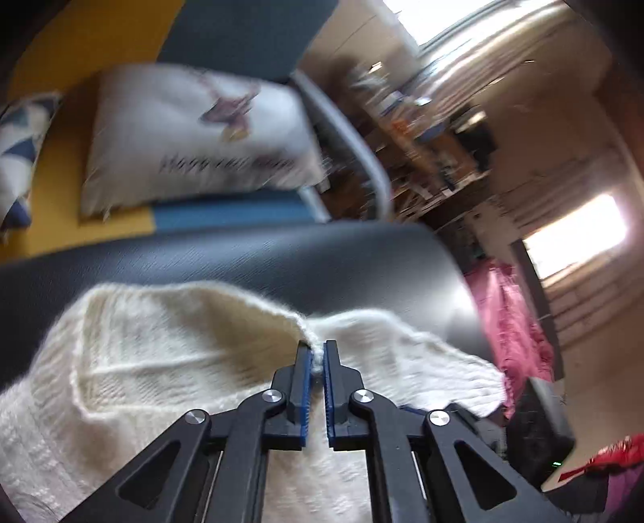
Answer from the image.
Between the point at [508, 390] and the point at [346, 381], which is further from where the shot was taken? Use a full sentence.
=> Comparing the point at [508, 390] and the point at [346, 381], the more distant object is the point at [508, 390].
Between the point at [436, 306] and the point at [277, 461], which is further from where the shot was taken? Use a full sentence.
=> Comparing the point at [436, 306] and the point at [277, 461], the more distant object is the point at [436, 306].
Between the point at [300, 144] and the point at [512, 390], which is further from where the shot was taken? Use a full sentence.
=> Comparing the point at [300, 144] and the point at [512, 390], the more distant object is the point at [512, 390].
how far away is the point at [486, 204] from the camera in this shot
Round it. Use a full sentence.
=> The point at [486, 204] appears at a camera distance of 86 inches.
